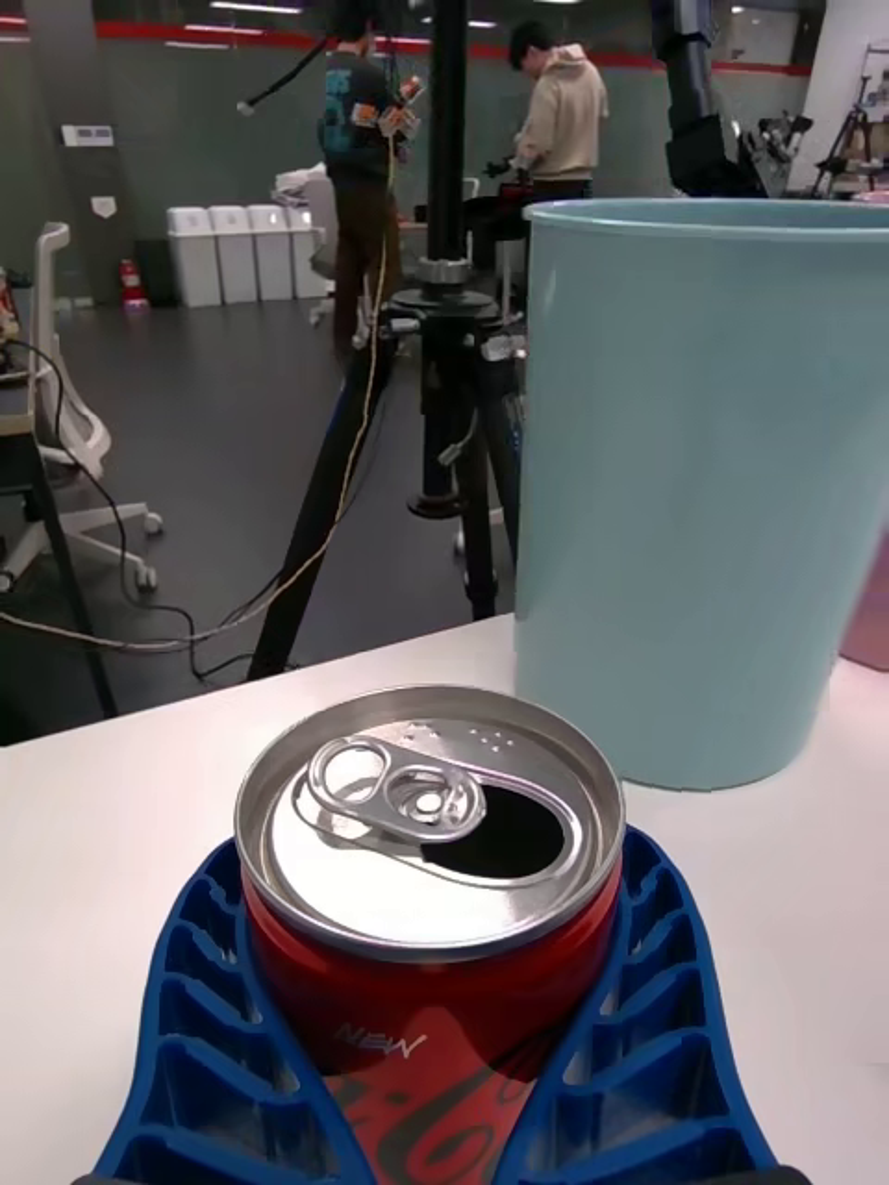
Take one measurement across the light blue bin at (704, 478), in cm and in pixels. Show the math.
True size ≈ 26.5 cm
Opposite edges: (694, 788), (715, 201)
Size in pixels = √((715 − 694)² + (788 − 201)²) = 587 px
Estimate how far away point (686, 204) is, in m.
0.332
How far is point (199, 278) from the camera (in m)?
5.636
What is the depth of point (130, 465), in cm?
292.0
